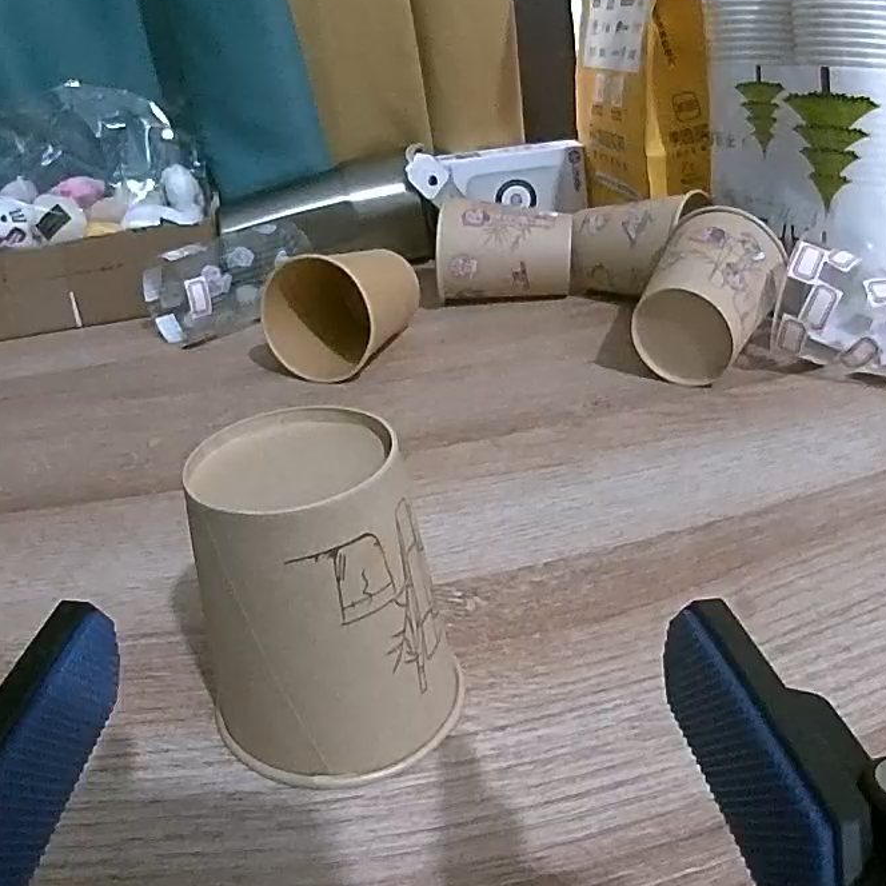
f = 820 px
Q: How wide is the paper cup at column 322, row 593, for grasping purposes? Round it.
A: 6 cm
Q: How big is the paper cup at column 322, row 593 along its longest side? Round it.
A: 10 cm
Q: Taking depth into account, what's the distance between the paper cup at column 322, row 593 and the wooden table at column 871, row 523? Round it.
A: 21 cm
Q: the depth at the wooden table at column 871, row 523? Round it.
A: 26 cm
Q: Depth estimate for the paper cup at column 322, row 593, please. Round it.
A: 18 cm
